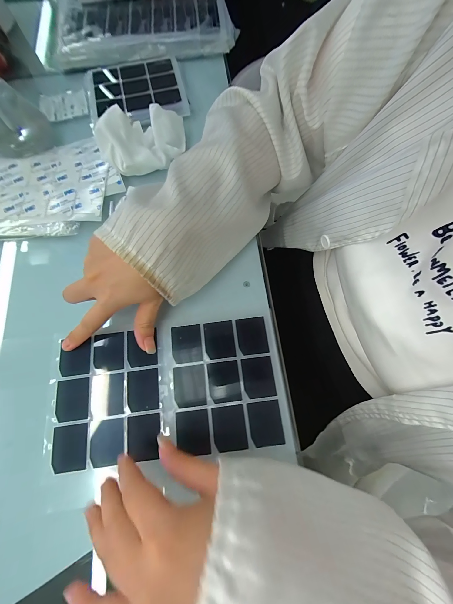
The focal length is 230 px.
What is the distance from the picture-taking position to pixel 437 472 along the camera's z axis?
225mm

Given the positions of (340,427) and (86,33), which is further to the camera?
(86,33)

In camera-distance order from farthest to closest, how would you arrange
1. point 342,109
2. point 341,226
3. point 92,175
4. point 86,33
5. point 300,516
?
point 86,33
point 92,175
point 341,226
point 342,109
point 300,516

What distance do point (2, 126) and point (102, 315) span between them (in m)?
0.326

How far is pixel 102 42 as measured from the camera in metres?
0.379

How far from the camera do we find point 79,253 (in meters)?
0.316

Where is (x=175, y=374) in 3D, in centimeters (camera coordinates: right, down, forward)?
(-5.3, 7.6, 24.2)

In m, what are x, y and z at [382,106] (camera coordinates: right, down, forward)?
(0.130, -0.163, 0.193)

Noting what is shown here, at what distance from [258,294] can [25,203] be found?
0.321 m

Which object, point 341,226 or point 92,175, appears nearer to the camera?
point 341,226

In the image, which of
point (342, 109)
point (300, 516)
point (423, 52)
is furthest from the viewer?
point (342, 109)

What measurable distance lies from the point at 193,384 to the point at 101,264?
0.147 meters

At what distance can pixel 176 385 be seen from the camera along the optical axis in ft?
0.786

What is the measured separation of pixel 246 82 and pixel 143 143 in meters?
0.676

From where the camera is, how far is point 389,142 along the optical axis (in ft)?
0.650

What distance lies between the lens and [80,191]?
0.993ft

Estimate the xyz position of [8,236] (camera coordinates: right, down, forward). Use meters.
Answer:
(-0.278, -0.084, 0.296)

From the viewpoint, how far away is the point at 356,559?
12.9 cm

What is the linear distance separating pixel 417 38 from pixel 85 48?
0.485 metres

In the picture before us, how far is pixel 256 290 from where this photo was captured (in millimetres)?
278

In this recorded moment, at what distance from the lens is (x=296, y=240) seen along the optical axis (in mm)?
346

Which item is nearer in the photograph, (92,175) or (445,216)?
(445,216)

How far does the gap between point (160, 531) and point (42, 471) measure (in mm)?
164
